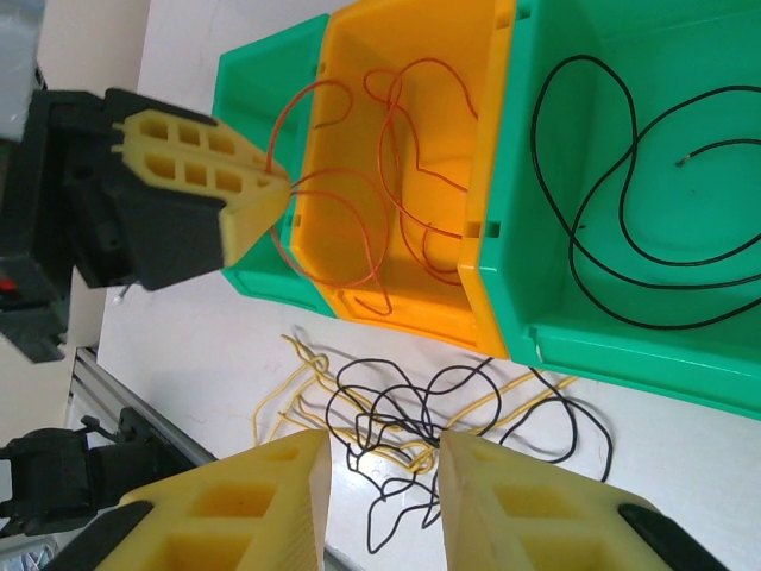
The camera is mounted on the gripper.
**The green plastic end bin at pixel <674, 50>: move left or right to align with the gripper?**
left

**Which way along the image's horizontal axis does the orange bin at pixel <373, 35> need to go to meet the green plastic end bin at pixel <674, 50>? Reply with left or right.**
right

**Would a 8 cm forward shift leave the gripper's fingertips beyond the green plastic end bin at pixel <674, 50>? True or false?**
false

